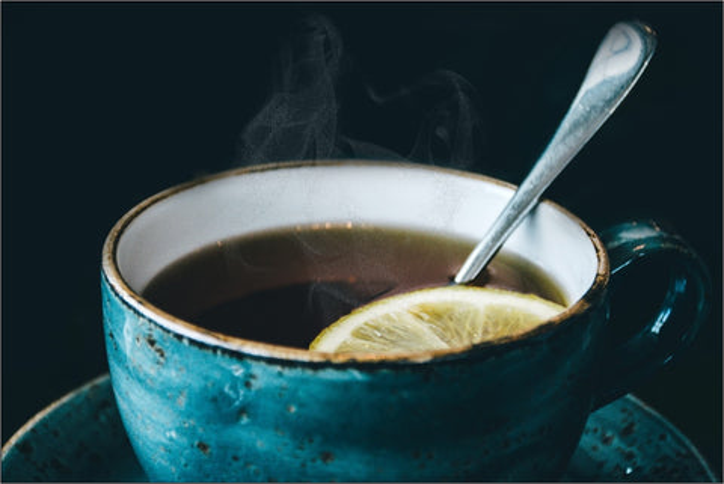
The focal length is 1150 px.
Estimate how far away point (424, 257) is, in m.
0.282
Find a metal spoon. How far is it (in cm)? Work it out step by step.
Location: (572, 130)
Edge pixels: (463, 281), (647, 27)
Apparent size = √((647 − 463)² + (281 − 27)²) = 314 px
Real size ≈ 6.8 cm
Depth = focal length × real size ÷ apparent size = 1150 × 6.8 ÷ 314 = 24.9 cm
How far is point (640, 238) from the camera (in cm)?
22.6
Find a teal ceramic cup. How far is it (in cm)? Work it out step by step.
Location: (373, 392)
Edge pixels: (110, 347), (699, 324)
Apparent size = √((699 − 110)² + (347 − 324)²) = 589 px
Real size ≈ 10.2 cm
Depth = focal length × real size ÷ apparent size = 1150 × 10.2 ÷ 589 = 19.9 cm
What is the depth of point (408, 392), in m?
0.187
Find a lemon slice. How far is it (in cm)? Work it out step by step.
Location: (436, 320)
Edge pixels: (312, 341), (560, 305)
Apparent size = √((560 − 312)² + (341 − 305)²) = 251 px
Real size ≈ 5.0 cm
Depth = focal length × real size ÷ apparent size = 1150 × 5.0 ÷ 251 = 22.9 cm
